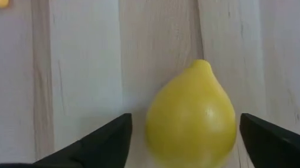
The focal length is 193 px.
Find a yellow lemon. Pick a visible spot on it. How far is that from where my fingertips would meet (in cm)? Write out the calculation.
Where the fingertips would meet: at (191, 122), depth: about 10.9 cm
Yellow lemon: at (191, 133), depth: about 8.3 cm
Forward = object depth - fingertip depth = 8.3 - 10.9 = -2.6 cm
Right of the fingertips: about -0.2 cm
Down from the fingertips: about 0.1 cm
Distance = sqrt(forward^2 + right^2 + down^2) = sqrt((-2.6)^2 + (-0.2)^2 + 0.1^2) = 2.6 cm
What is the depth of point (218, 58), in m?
0.121
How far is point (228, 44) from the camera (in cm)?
12.1
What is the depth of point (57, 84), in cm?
12.0
